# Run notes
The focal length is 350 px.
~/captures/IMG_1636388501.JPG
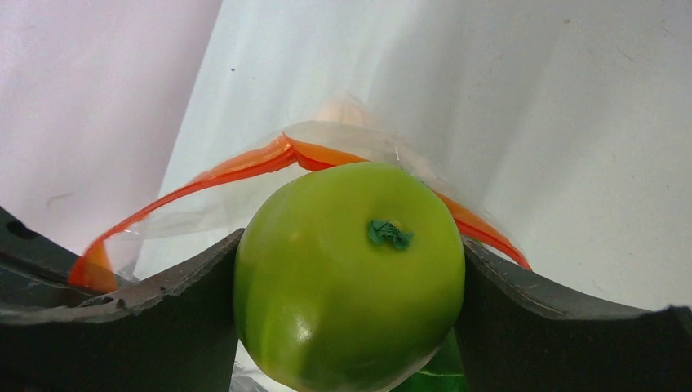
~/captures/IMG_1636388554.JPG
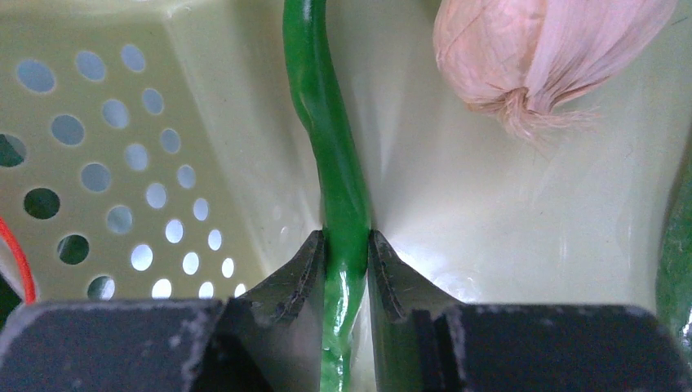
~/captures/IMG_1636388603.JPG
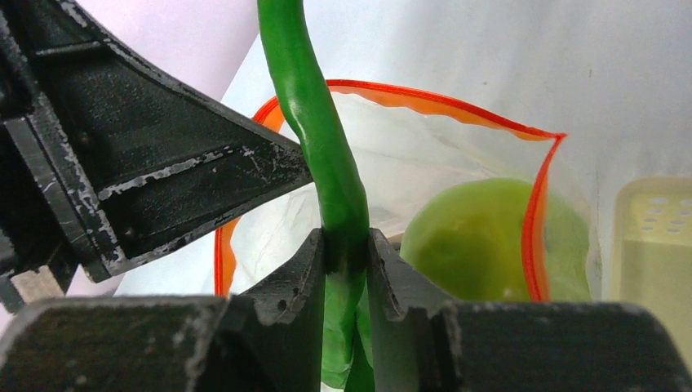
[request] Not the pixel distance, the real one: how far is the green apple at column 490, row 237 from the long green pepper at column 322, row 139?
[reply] I'd say 103 millimeters.
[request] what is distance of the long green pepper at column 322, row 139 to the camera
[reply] Roughly 109 millimeters.
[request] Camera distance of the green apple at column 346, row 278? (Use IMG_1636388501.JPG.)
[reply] It's 88 millimeters away.
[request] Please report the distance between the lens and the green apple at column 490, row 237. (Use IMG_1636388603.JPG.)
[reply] Approximately 168 millimeters.
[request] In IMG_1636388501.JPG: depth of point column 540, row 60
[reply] Its depth is about 309 millimeters.
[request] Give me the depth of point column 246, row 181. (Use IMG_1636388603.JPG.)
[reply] Around 132 millimeters.
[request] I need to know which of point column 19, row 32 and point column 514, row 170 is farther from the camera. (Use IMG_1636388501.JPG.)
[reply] The more distant is point column 19, row 32.
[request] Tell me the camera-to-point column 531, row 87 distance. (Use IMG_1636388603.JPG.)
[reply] Roughly 383 millimeters from the viewpoint.
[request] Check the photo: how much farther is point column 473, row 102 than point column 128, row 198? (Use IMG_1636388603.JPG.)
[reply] Looks like 304 millimeters.
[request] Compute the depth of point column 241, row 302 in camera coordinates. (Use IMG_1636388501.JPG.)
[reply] 102 millimeters or so.
